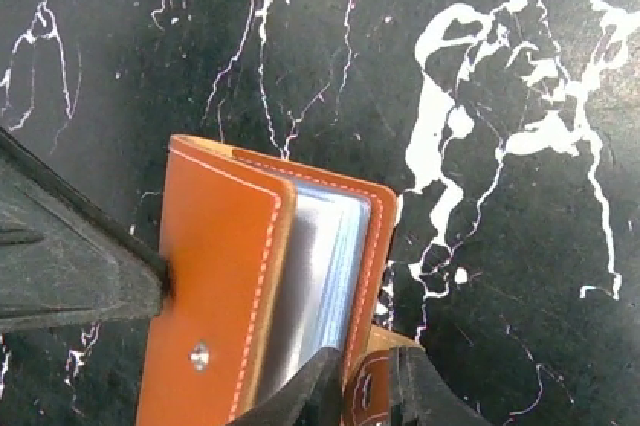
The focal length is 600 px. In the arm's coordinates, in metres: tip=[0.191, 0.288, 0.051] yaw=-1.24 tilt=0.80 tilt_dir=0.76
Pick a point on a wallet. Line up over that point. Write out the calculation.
Wallet: at (251, 307)
Going straight down, the gripper lands at: (380, 346)
Gap right in the picture ~ -0.024 m
Gap up in the picture ~ 0.013 m
Picture right, in the arm's axes = (cos(yaw), sin(yaw)) = (cos(-1.24), sin(-1.24)) = (0.325, -0.946)
Picture up, in the arm's axes = (-sin(yaw), cos(yaw)) = (0.946, 0.325)
Move = gap right * picture right + gap up * picture up = -0.024 * (0.325, -0.946) + 0.013 * (0.946, 0.325) = (0.004, 0.027) m
Goal = tip + move = (0.191, 0.288) + (0.004, 0.027) = (0.195, 0.315) m
Distance to move = sqrt(0.004**2 + 0.027**2) = 0.027 m
Lined up already (within 0.02 m)? 0.027 >= 0.02, so no
